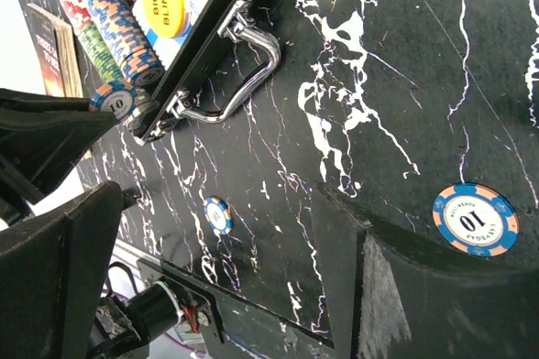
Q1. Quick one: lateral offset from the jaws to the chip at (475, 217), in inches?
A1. 5.2 right

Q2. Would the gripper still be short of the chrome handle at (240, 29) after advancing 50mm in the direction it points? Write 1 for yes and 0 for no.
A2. 1

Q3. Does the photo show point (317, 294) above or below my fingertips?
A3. below

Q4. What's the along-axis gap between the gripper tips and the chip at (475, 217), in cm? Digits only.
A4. 1.6

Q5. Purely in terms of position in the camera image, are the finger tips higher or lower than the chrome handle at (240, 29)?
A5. lower

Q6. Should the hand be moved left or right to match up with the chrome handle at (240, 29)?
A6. right

